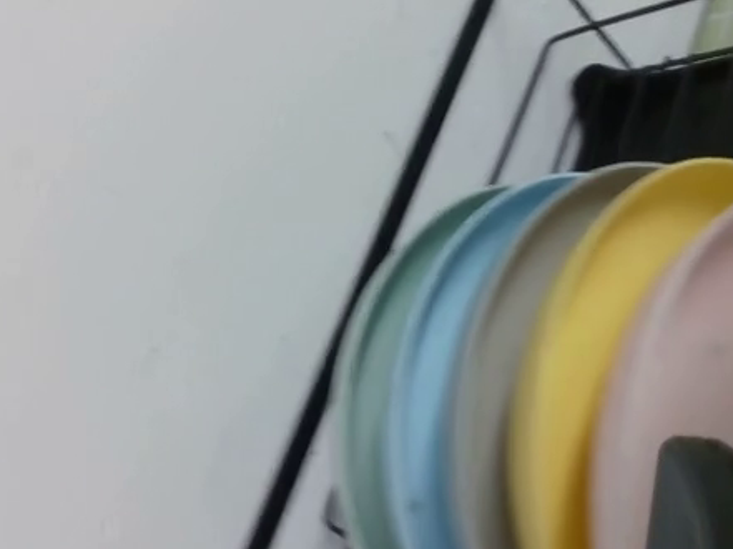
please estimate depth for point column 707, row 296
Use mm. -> 271 mm
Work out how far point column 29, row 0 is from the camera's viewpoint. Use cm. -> 37.0 cm
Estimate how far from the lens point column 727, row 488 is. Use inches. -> 3.8 in
